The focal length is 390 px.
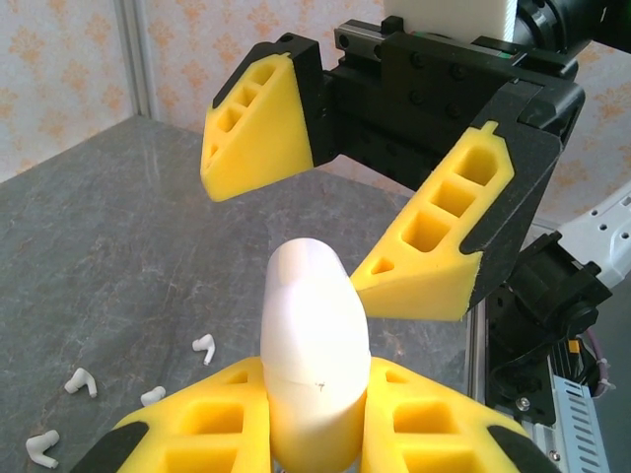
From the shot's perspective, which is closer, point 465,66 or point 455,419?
point 455,419

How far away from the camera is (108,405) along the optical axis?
0.36 m

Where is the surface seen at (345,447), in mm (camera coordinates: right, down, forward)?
(7, 40, 73)

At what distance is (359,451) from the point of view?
7.7 centimetres

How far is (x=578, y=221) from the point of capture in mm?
378

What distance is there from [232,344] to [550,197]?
0.59 meters

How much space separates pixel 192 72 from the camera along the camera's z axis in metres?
0.77

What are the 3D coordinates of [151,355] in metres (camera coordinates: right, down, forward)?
(-0.167, 0.124, 0.404)

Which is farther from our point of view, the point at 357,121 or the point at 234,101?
the point at 357,121

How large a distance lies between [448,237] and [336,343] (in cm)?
5.1

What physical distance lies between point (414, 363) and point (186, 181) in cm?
45.3

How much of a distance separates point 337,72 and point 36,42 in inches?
25.44

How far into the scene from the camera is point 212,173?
152 mm

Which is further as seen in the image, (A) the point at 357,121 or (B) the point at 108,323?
(B) the point at 108,323

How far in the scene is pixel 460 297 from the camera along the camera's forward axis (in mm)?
110

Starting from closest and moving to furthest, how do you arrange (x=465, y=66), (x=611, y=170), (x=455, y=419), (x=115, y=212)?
1. (x=455, y=419)
2. (x=465, y=66)
3. (x=115, y=212)
4. (x=611, y=170)

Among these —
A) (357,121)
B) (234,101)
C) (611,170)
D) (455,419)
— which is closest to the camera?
(455,419)

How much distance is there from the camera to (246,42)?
0.69 meters

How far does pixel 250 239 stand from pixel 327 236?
11.6 centimetres

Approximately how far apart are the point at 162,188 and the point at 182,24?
33.0 cm

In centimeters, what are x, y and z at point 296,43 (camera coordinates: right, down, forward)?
(-0.6, -8.1, 16.2)

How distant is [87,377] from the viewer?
369mm

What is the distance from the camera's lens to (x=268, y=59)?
0.529 ft
